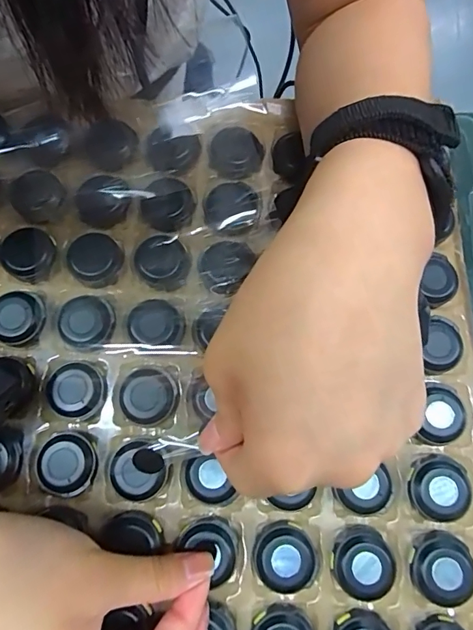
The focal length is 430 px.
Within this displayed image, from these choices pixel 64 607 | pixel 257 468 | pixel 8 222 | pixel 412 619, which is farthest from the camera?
pixel 8 222

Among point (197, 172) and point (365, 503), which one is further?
point (197, 172)

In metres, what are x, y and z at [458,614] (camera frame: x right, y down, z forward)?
(0.103, 0.139, 0.202)

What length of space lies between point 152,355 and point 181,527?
8.5 centimetres

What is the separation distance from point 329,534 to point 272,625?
0.158 ft

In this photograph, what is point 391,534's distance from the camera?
8.28 inches

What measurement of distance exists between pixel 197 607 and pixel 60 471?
88 mm

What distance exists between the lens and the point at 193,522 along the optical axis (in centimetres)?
21.2

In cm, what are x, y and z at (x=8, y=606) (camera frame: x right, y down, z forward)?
(-7.7, 9.9, 14.8)

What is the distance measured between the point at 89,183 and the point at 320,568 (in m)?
0.237

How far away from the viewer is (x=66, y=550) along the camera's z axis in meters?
0.167

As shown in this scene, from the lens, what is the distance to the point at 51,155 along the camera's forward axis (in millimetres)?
252

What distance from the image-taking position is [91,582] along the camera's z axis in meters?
0.164

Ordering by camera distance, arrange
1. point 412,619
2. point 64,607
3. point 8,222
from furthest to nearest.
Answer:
point 8,222 → point 412,619 → point 64,607

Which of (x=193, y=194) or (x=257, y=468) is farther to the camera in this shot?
(x=193, y=194)

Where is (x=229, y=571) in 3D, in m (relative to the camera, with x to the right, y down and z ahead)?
(-0.004, 0.121, 0.205)

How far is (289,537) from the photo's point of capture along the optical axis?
0.208 meters

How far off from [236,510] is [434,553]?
97 mm

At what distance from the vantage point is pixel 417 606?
0.202 meters

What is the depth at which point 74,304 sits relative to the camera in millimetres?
234

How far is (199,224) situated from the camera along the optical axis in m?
0.243

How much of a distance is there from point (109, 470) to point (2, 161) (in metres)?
0.183
